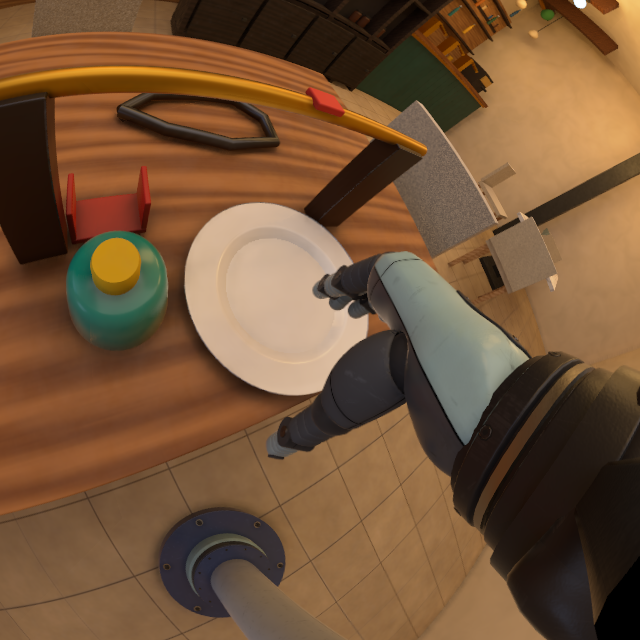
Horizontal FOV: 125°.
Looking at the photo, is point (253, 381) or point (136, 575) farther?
point (136, 575)

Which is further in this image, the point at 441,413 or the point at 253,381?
the point at 253,381

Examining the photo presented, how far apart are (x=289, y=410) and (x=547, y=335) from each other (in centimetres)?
518.2

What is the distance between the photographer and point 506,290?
6.855ft

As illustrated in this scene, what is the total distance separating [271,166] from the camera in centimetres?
43.4

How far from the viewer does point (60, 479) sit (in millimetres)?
161

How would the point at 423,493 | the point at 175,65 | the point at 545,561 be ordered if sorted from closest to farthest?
1. the point at 545,561
2. the point at 175,65
3. the point at 423,493

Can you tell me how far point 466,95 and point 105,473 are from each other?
5.587 meters

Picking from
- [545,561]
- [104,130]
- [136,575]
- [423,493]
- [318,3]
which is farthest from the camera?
[318,3]

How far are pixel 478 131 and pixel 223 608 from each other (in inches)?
259.72

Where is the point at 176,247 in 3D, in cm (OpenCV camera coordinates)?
(-16.5, -8.3, 30.3)

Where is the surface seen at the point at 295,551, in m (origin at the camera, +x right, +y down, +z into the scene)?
(-0.100, 0.948, 0.935)

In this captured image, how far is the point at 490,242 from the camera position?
6.837 ft

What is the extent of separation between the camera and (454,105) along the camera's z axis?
3.606 meters

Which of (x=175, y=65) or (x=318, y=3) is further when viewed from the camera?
(x=318, y=3)

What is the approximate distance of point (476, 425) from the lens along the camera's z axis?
0.209 ft

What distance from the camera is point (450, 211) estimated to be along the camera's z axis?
2.537 ft

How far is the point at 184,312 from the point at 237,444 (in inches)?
33.40

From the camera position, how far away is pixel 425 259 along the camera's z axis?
2.054 ft

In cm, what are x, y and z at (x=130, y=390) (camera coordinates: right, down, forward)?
(-18.0, 6.7, 23.2)

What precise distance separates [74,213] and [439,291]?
1.072ft

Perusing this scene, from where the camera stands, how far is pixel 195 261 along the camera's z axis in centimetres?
29.4

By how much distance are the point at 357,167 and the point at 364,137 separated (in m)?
0.447
